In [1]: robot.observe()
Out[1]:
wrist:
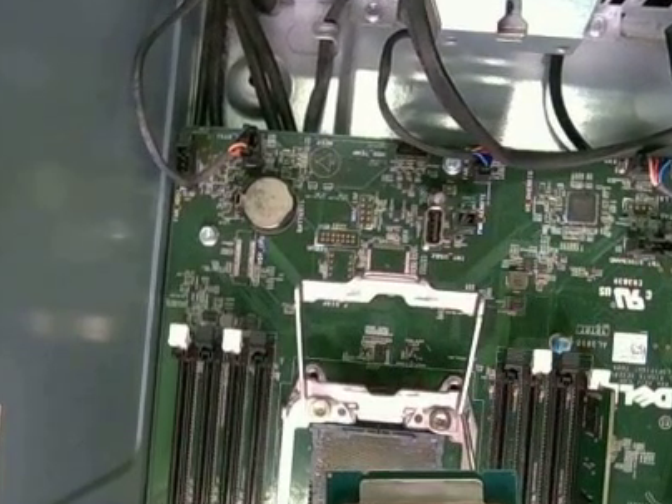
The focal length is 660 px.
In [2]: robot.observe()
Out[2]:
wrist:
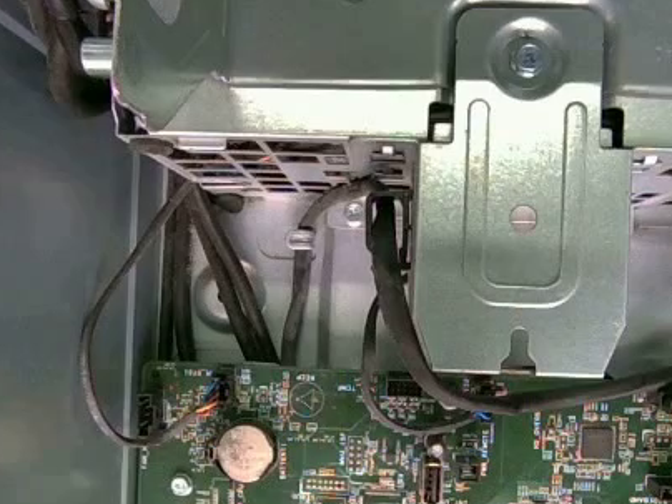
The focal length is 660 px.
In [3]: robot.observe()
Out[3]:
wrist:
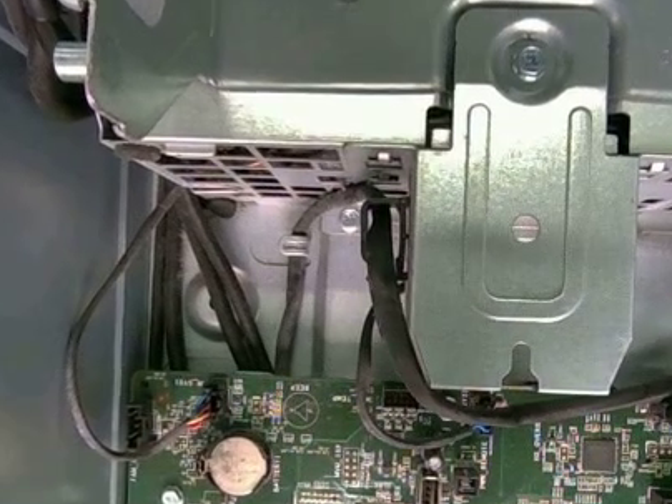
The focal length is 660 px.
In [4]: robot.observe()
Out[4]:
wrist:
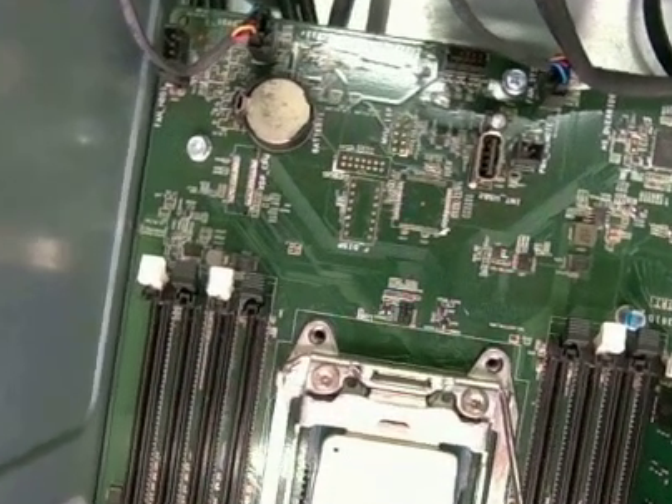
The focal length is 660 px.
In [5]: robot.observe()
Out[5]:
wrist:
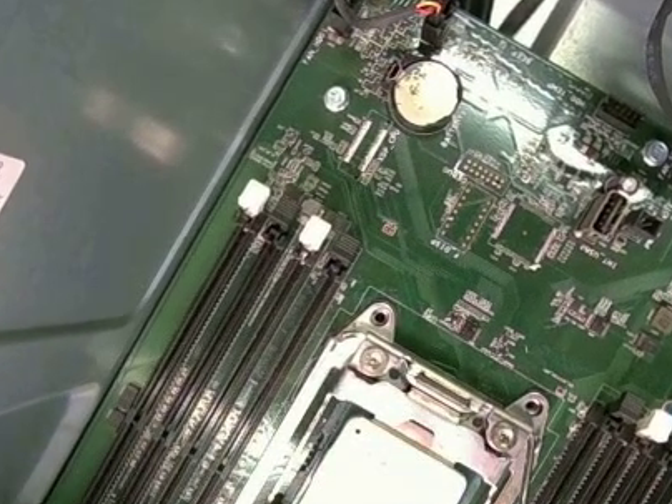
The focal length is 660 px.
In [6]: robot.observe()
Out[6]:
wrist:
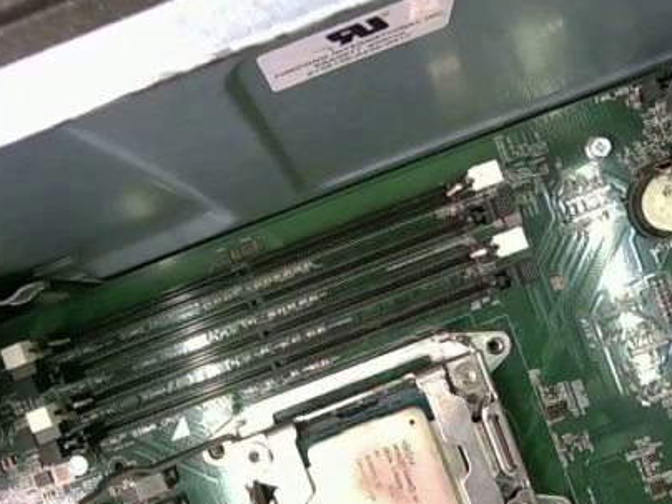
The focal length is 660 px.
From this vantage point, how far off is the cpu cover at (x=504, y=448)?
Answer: roughly 19.5 centimetres
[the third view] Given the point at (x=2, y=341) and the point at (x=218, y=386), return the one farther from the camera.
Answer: the point at (x=218, y=386)
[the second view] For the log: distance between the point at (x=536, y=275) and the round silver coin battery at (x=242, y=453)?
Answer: roughly 12.8 centimetres
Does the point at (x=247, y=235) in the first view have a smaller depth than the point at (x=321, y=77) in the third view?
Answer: no
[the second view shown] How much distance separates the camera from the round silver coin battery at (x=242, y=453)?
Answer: roughly 22.5 centimetres
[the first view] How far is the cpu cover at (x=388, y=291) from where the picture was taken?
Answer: roughly 21.0 centimetres
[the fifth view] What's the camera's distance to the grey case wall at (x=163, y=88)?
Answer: roughly 14.3 centimetres
